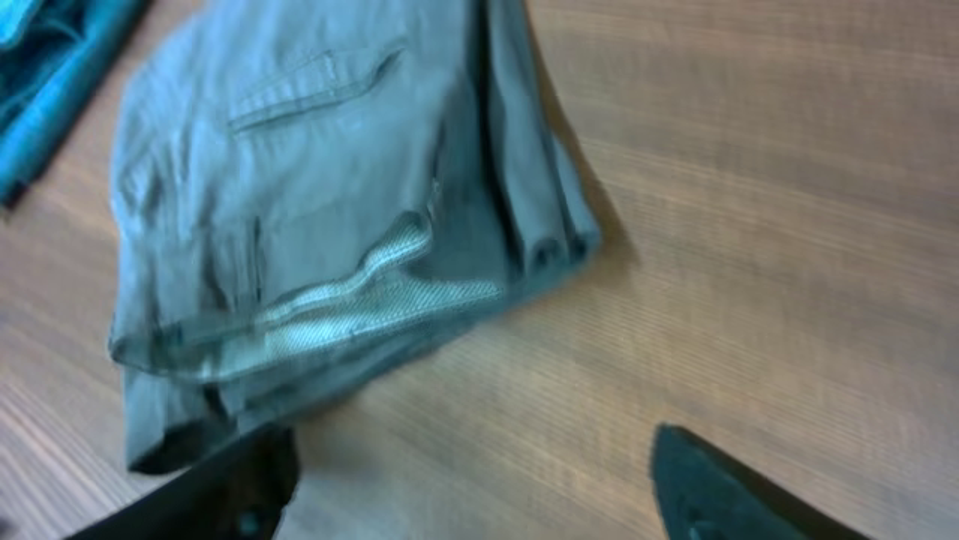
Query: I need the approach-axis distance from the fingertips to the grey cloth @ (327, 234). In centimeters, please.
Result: 15.6 cm
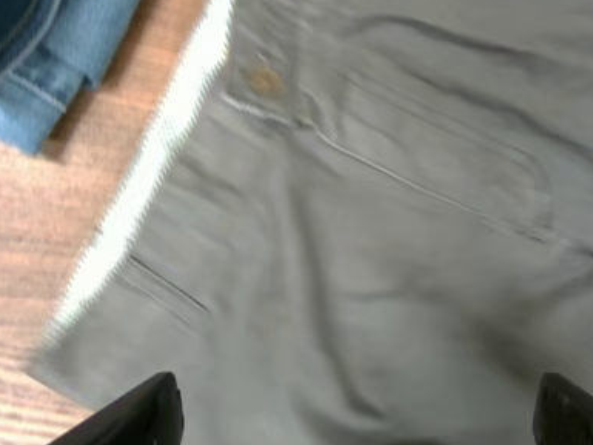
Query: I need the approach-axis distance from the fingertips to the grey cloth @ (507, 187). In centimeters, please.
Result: 21.3 cm
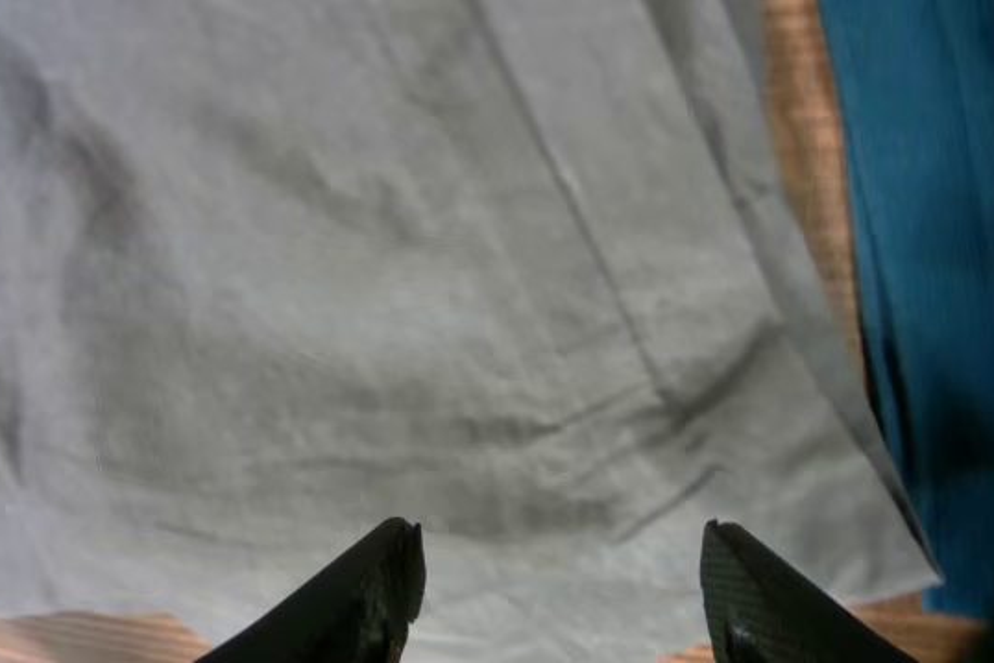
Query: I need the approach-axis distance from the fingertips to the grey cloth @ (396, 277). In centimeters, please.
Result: 8.1 cm
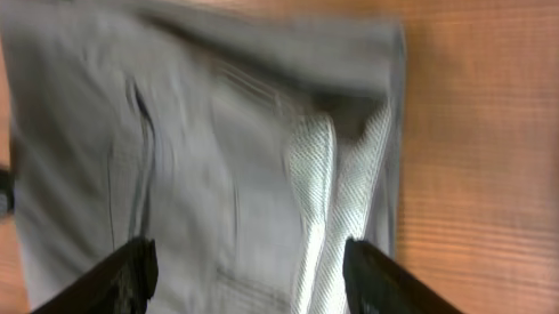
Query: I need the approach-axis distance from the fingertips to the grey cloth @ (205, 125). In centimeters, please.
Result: 13.8 cm
